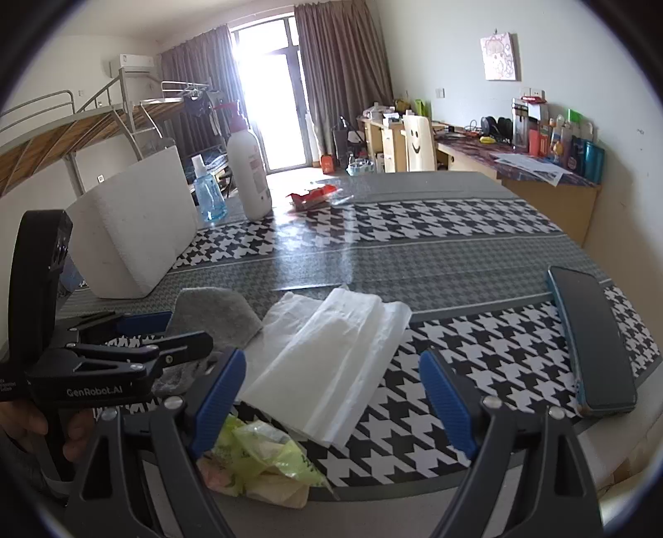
Which is closer to the camera if you compare the spot at column 309, row 482 and the spot at column 504, row 116?
Answer:
spot at column 309, row 482
Checking: how far is the spot at column 125, row 257 from my camera right now, in meters? Just the number.
Answer:
0.227
What depth does the camera see the spot at column 446, row 403 at, in meters? Just the number.
Answer:
0.080
Between the spot at column 134, row 228 and the spot at column 482, row 200, which is further from where the shot was taken?
Answer:
spot at column 482, row 200
If I'm looking through this camera, how far away is the spot at column 479, row 162, in meters? Just the number.
Answer:
0.562
